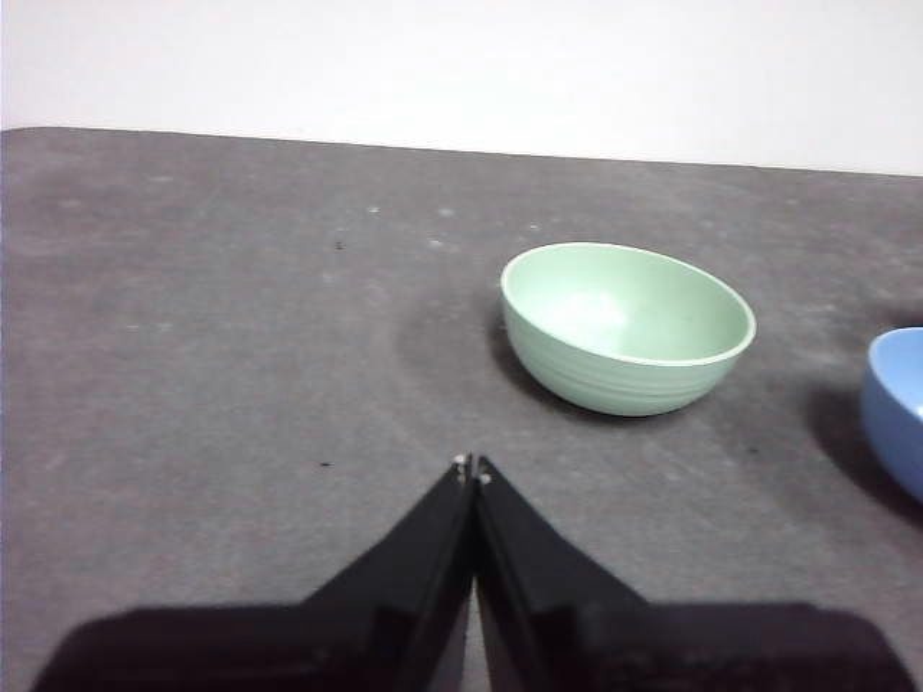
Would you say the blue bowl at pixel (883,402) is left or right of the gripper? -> I'm going with right.
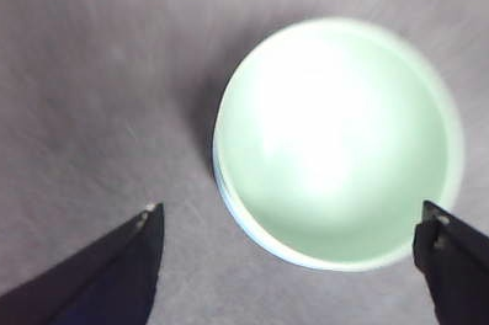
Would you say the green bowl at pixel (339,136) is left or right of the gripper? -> I'm going with right.
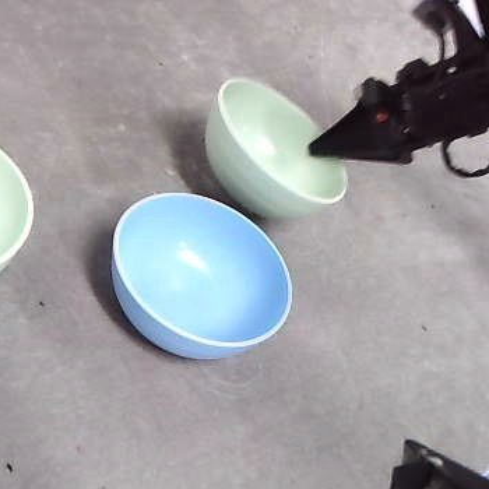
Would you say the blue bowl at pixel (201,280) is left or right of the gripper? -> I'm going with right.
